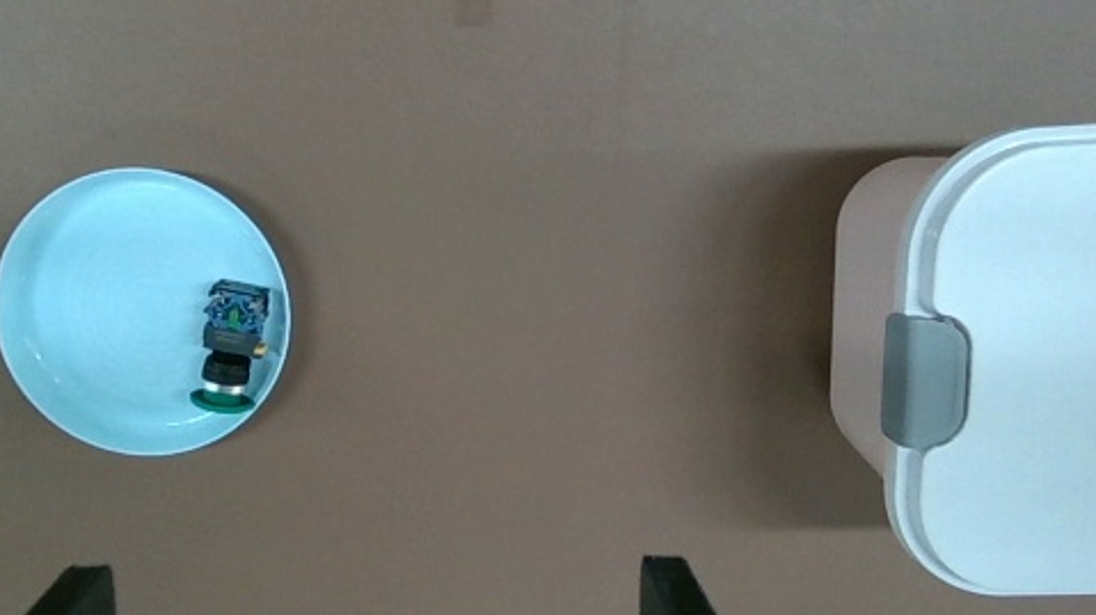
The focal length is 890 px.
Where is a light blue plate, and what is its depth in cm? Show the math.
Location: (108, 270)
Endpoints: (141, 170), (141, 453)
Apparent size = 453 - 170 = 283 px
Actual size ≈ 18.2 cm
Depth = focal length · actual size / apparent size = 890 · 18.2 / 283 = 57.2 cm
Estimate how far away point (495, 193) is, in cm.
56.0
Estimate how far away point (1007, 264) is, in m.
0.411
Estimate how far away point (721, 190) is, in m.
0.560
